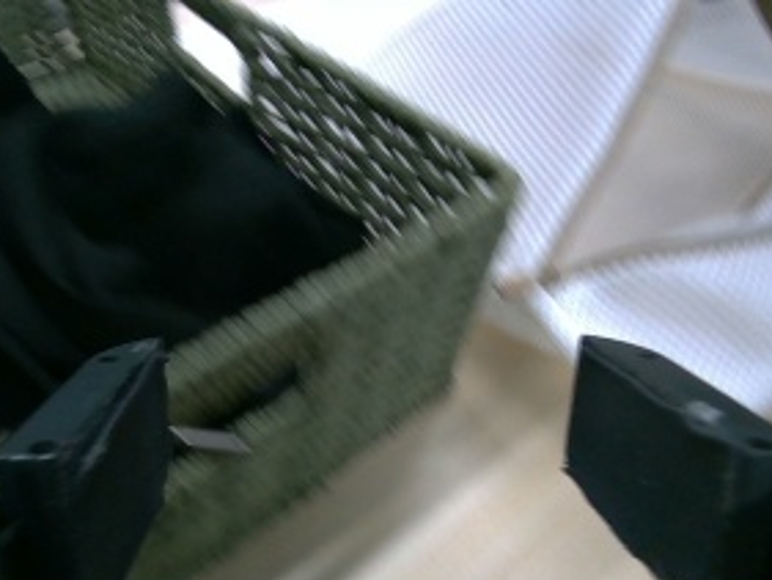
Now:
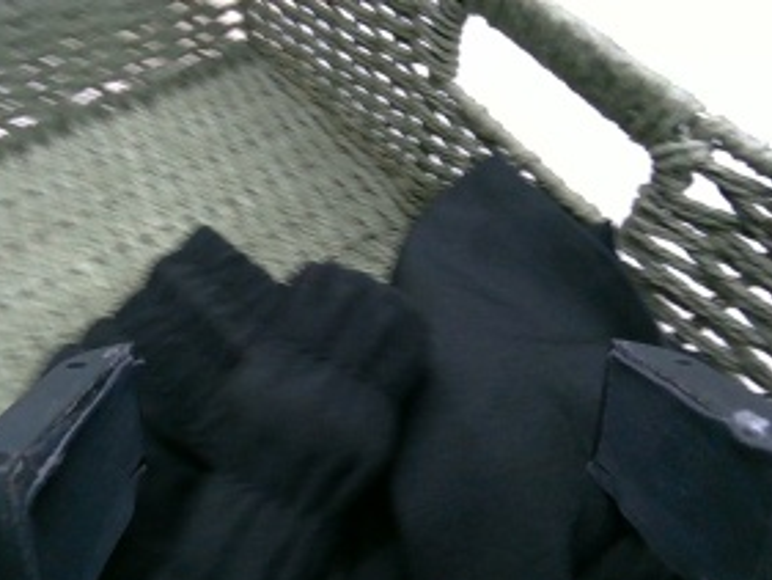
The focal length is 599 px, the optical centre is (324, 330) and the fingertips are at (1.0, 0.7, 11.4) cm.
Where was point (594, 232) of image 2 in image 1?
[240, 112]
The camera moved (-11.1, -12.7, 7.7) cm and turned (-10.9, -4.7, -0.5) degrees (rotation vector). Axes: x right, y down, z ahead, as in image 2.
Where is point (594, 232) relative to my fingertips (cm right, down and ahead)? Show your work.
In image 1: (240, 112)
Lens distortion: small
Corrected for the turn = (240, 112) rotated by (10.9, 4.7, 0.5) degrees = (287, -27)
Disparity in x = 287 - 594 = -307 px
Pixels from centre = 287 - 324 = -37 px
Depth = (focal length * move right - pixels from centre * move ahead) / disparity = (599 * (-11.1) - (-37) * 7.7) / (-307) = (-6648.9 - (-284.9)) / (-307) = -6364 / (-307) = 20.7 cm
Right of the camera = (x - centre x) * depth / focal length = (594 - 324) * 20.7 / 599 = 9.3 cm
Down from the camera = (y - centre y) * depth / focal length = (232 - 330) * 20.7 / 599 = -3.4 cm
From the fingertips = (right, down, depth) - fingertips = (9.3, -3.4, 20.7) - (1.0, 0.7, 11.4) = (8.3, -4.1, 9.3) cm
Between the fingers? no
